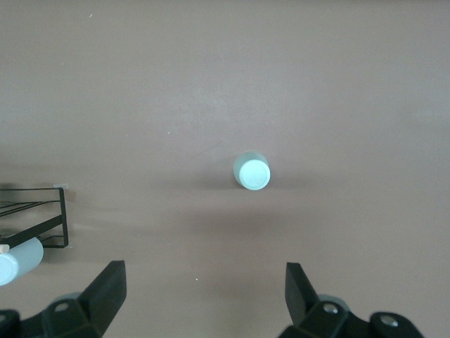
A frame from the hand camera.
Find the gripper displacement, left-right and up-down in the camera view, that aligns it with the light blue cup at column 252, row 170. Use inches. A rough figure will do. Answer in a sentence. The horizontal and vertical correction to target the light blue cup at column 252, row 170 is 2 inches right and 1 inch up.
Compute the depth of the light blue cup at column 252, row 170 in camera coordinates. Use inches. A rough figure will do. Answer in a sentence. Seen from the camera, the light blue cup at column 252, row 170 lies at a depth of 19 inches.
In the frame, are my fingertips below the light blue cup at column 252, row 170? Yes.
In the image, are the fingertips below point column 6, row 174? Yes.
